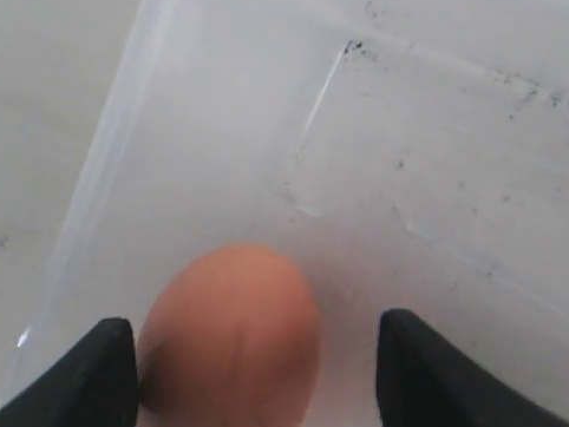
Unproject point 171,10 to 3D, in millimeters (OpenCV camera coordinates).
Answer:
(-38, -69, 192)

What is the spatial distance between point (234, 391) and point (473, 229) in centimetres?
6.2

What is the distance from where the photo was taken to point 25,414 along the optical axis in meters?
0.080

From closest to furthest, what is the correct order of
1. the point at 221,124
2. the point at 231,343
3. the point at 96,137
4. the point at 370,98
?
the point at 231,343 → the point at 370,98 → the point at 221,124 → the point at 96,137

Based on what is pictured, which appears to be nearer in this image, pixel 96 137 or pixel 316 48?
pixel 316 48

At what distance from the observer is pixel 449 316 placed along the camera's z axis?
13.4cm

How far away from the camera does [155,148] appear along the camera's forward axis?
7.59 inches

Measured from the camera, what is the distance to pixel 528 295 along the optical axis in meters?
0.125

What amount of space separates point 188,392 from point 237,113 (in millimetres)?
84

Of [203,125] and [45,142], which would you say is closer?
[203,125]

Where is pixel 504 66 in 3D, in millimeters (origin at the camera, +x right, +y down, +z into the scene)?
(47, -32, 129)

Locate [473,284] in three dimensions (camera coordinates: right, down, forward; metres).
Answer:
(0.041, 0.015, 0.131)

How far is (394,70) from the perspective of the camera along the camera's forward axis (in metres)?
0.144

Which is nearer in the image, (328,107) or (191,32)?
(328,107)

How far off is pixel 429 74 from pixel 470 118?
0.048 ft

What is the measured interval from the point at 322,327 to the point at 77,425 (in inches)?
3.16

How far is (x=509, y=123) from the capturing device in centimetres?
12.8

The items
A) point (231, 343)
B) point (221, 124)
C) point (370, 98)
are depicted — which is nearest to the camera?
point (231, 343)

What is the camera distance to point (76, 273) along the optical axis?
0.215 meters

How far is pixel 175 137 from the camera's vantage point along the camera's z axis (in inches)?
7.37

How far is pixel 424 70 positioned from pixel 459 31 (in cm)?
1.1

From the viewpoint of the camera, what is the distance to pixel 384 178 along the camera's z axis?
0.144 meters
